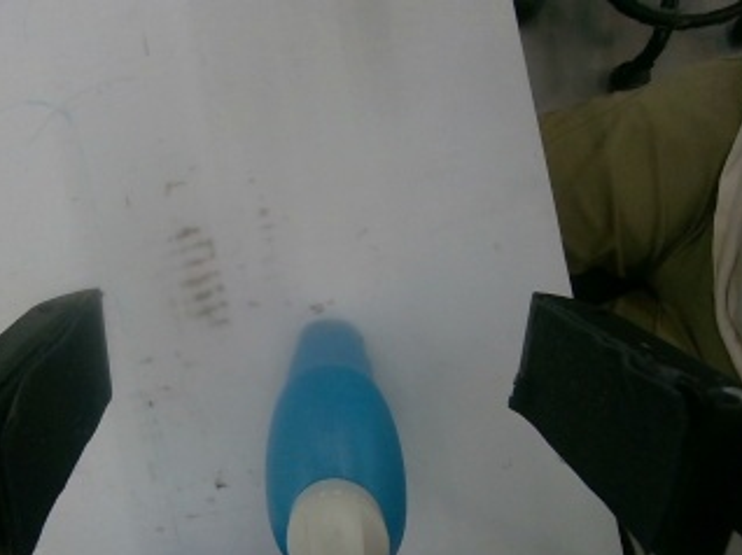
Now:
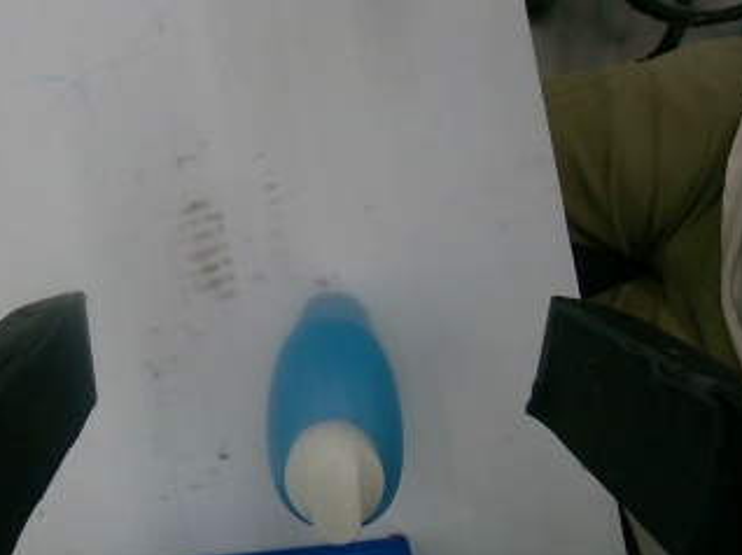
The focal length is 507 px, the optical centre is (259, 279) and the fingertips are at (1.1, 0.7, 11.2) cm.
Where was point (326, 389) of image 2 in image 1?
[326, 444]
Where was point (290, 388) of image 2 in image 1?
[289, 439]
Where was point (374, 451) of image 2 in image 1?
[377, 508]
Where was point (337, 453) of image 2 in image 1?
[340, 519]
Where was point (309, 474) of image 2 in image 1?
[312, 542]
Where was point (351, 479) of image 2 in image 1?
[355, 547]
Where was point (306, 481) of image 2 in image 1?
[309, 549]
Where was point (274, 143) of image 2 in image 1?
[265, 167]
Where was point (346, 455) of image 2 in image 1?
[350, 521]
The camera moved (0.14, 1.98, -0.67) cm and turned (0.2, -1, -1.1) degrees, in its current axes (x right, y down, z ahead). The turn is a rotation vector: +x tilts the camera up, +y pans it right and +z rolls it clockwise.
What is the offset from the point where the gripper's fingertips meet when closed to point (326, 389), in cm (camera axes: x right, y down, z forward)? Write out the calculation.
Match in image 1: (326, 444)
Lens distortion: small
Corrected for the turn = (326, 444) rotated by (-0.2, 1, 1.1) degrees = (332, 448)
Shift in y = 448 - 389 = 59 px
Pixels from centre = 448 - 279 = 169 px
Depth = (focal length * move down - pixels from centre * move ahead) / shift = (507 * 1.98 - 169 * (-0.67)) / 59 = (1003.86 - (-113.23)) / 59 = 1117.09 / 59 = 18.9 cm
Right of the camera = (x - centre x) * depth / focal length = (326 - 259) * 18.9 / 507 = 2.5 cm
Down from the camera = (y - centre y) * depth / focal length = (389 - 279) * 18.9 / 507 = 4.1 cm
From the fingertips = (right, down, depth) - fingertips = (2.5, 4.1, 18.9) - (1.1, 0.7, 11.2) = (1.4, 3.4, 7.7) cm
Would closing now pinch that exact spot? no
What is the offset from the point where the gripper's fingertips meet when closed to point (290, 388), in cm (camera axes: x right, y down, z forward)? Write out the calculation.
Match in image 1: (289, 439)
Lens distortion: small
Corrected for the turn = (289, 439) rotated by (-0.2, 1, 1.1) degrees = (295, 442)
Shift in y = 442 - 388 = 54 px
Pixels from centre = 442 - 279 = 163 px
Depth = (focal length * move down - pixels from centre * move ahead) / shift = (507 * 1.98 - 163 * (-0.67)) / 54 = (1003.86 - (-109.21)) / 54 = 1113.07 / 54 = 20.6 cm
Right of the camera = (x - centre x) * depth / focal length = (290 - 259) * 20.6 / 507 = 1.3 cm
Down from the camera = (y - centre y) * depth / focal length = (388 - 279) * 20.6 / 507 = 4.4 cm
From the fingertips = (right, down, depth) - fingertips = (1.3, 4.4, 20.6) - (1.1, 0.7, 11.2) = (0.2, 3.7, 9.4) cm
Would closing now pinch that exact spot? no
